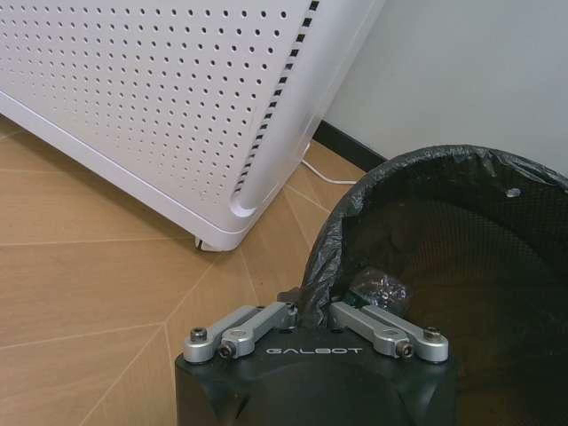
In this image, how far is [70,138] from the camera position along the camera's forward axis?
488 millimetres

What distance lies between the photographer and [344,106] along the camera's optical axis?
871mm

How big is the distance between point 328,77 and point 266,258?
1.085 feet

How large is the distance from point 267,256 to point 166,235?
0.173 meters

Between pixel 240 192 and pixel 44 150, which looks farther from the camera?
pixel 44 150

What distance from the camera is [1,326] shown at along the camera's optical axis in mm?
405

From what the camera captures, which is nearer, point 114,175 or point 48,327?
point 48,327

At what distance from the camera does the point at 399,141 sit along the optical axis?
2.836ft

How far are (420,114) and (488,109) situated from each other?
0.458 feet

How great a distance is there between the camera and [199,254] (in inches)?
22.06

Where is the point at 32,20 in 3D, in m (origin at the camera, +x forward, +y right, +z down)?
(0.409, -0.299, -0.230)

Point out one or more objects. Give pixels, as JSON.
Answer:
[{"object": "trash bin", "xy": [461, 257]}]

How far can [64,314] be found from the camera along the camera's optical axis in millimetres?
435

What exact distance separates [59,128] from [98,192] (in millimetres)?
121

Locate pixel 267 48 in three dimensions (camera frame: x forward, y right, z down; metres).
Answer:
(0.322, -0.017, -0.155)

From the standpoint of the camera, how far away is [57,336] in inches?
16.34

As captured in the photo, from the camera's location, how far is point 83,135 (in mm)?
478

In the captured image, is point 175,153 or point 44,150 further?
point 44,150
